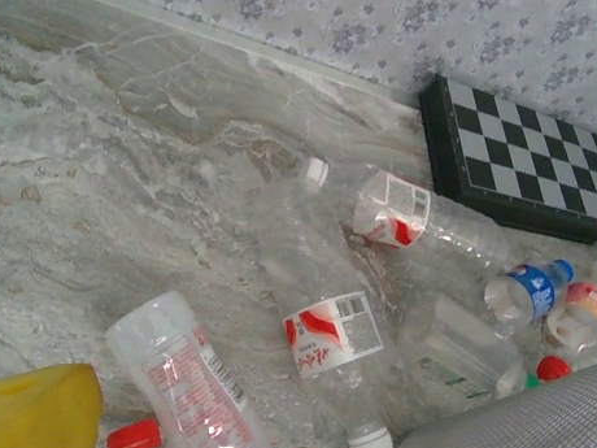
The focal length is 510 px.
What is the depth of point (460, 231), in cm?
50.5
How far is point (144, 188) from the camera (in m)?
0.426
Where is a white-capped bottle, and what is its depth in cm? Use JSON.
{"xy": [213, 430], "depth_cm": 31.5}
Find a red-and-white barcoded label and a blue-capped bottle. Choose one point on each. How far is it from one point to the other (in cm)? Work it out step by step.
Red-and-white barcoded label: at (334, 333), depth: about 37.9 cm
Blue-capped bottle: at (524, 294), depth: about 50.8 cm
Gap in the image plane: about 18.8 cm
Depth gap = 50.8 - 37.9 = 12.9 cm
Straight-line distance = sqrt(gap in the image plane^2 + depth gap^2) = sqrt(18.8^2 + 12.9^2) = 22.8 cm
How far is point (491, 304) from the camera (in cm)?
53.9
